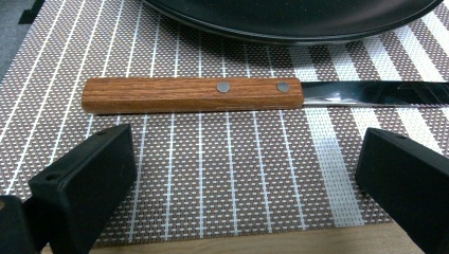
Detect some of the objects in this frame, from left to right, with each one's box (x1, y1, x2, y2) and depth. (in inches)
gray woven placemat: [0, 0, 449, 246]; 3.7 in
wooden handled knife: [82, 77, 449, 114]; 3.9 in
black pan: [145, 0, 443, 44]; 4.8 in

